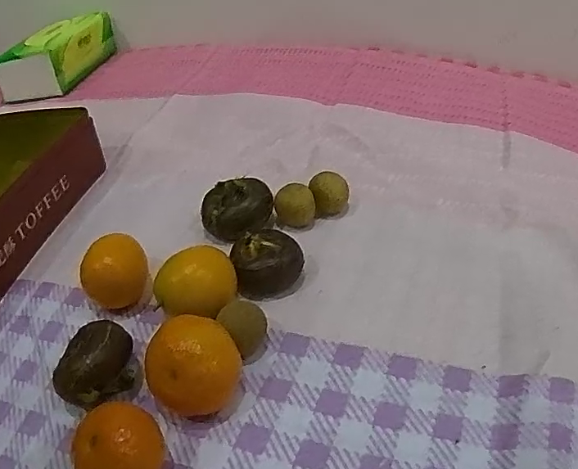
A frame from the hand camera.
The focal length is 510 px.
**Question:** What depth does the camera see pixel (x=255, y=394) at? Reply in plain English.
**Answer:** The distance from the camera to pixel (x=255, y=394) is 21.0 cm.

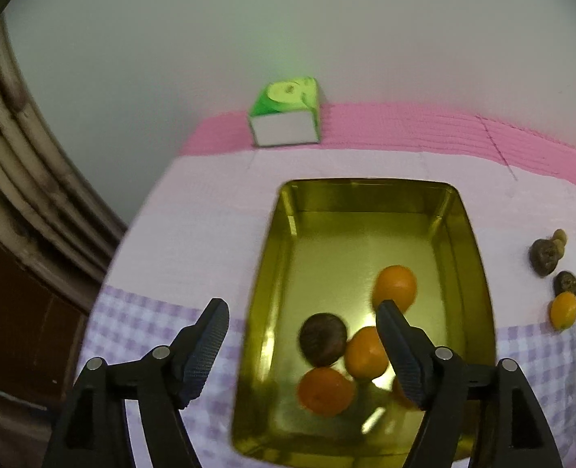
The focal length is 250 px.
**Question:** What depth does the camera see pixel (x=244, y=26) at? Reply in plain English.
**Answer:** The distance from the camera to pixel (x=244, y=26) is 30.9 cm.

